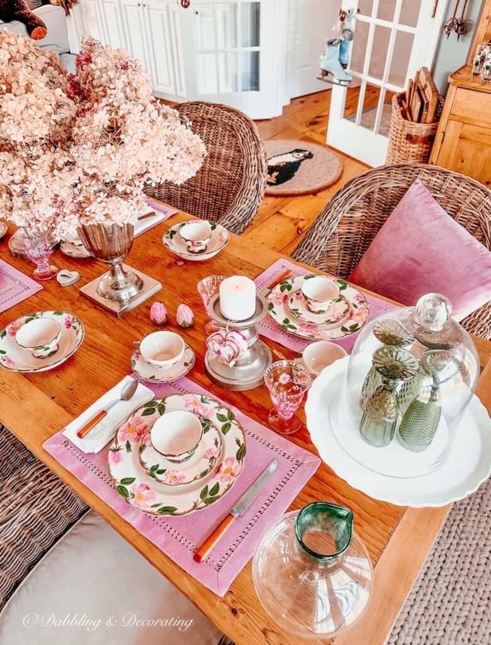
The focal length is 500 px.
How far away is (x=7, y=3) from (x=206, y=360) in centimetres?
408

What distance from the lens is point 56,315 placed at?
1.15 m

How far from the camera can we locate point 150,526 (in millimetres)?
790

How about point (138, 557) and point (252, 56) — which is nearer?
point (138, 557)

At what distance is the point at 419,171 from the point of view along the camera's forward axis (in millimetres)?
1463

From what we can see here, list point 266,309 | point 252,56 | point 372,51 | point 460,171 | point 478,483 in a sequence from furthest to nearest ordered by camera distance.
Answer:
1. point 252,56
2. point 372,51
3. point 460,171
4. point 266,309
5. point 478,483

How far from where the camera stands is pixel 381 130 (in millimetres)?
3408

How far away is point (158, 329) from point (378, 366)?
55 cm

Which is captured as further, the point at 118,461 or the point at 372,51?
the point at 372,51

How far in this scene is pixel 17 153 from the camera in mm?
855

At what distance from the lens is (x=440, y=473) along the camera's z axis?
0.78 m

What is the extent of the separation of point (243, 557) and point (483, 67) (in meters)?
2.52

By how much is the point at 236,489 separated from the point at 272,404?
20 centimetres

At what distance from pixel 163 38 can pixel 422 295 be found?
3481 millimetres

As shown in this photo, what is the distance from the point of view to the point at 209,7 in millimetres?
3463

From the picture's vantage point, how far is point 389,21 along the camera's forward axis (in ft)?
9.60

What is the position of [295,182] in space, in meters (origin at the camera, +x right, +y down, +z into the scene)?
(0.33, -0.91, 3.24)

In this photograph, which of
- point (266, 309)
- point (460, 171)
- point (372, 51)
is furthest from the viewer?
point (372, 51)

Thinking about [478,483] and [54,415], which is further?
[54,415]

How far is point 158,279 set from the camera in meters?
1.29

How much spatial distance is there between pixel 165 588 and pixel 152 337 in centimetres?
51

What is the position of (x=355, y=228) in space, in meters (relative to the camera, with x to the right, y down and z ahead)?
(0.35, -0.30, 1.57)

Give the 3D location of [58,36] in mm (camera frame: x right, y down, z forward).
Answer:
(-1583, -2426, 4203)
